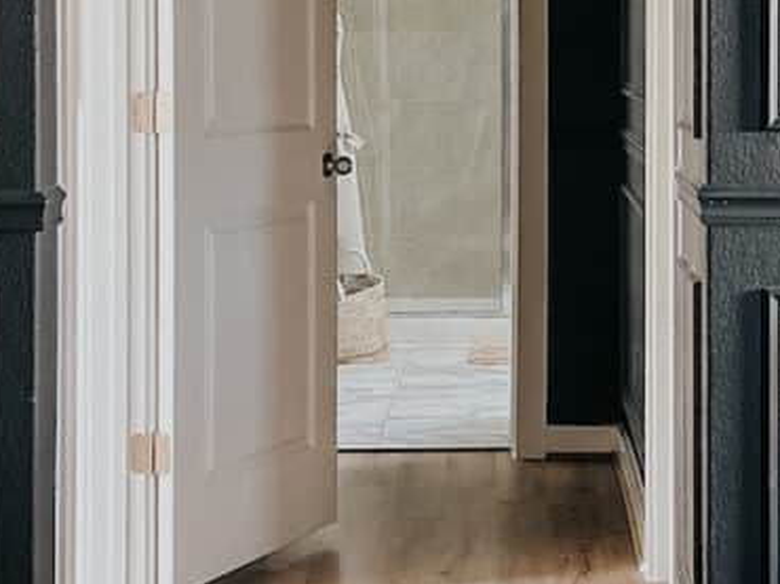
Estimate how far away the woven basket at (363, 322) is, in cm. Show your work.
Edges: (363, 281), (365, 363)
Real span ≈ 31.8 cm
Apparent span = √((365 - 363)² + (363 - 281)²) = 82 px
Focal length ≈ 2110 px
Distance from the camera = focal length · real span / apparent span = 2110 · 31.8 / 82 = 818.3 cm
